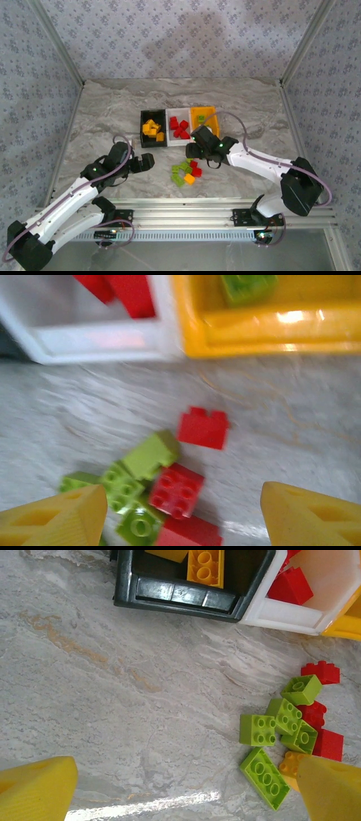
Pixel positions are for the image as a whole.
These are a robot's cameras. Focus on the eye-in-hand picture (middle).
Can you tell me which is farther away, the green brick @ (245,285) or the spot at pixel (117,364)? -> spot at pixel (117,364)
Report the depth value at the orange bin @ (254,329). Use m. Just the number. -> 0.126
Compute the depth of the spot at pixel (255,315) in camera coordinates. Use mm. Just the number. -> 122
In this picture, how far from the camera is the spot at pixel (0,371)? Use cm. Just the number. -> 22.3
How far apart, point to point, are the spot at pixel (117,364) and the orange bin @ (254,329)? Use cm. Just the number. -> 11.9
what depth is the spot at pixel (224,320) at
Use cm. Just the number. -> 12.6
